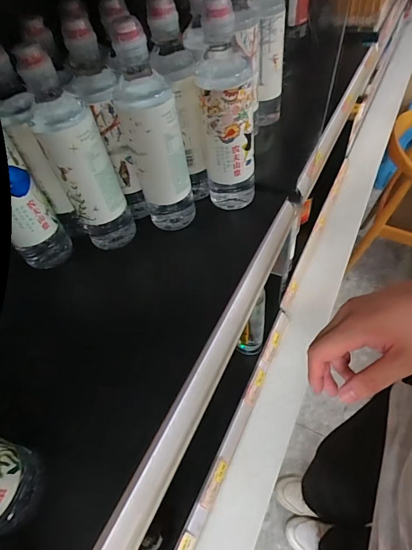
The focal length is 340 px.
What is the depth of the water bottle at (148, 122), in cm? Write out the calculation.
Endpoints: (116, 19), (184, 228)
Physical size ≈ 24.5 cm
Size in pixels = √((184 − 116)² + (228 − 19)²) = 220 px
Depth = focal length × physical size / size in pixels = 340 × 24.5 / 220 = 37.9 cm
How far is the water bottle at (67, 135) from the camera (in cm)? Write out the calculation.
Endpoints: (23, 44), (124, 246)
Physical size ≈ 25.2 cm
Size in pixels = √((124 − 23)² + (246 − 44)²) = 226 px
Depth = focal length × physical size / size in pixels = 340 × 25.2 / 226 = 37.9 cm
